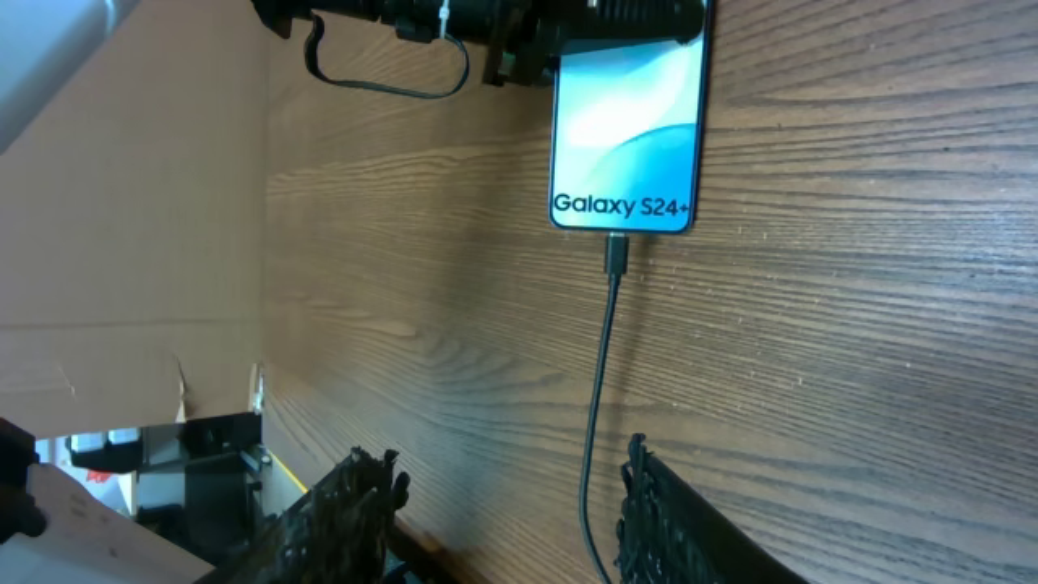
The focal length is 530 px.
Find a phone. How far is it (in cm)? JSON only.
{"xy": [628, 88], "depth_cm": 28.1}
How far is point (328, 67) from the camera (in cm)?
63.9
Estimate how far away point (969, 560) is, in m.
0.200
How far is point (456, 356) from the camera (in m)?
0.447
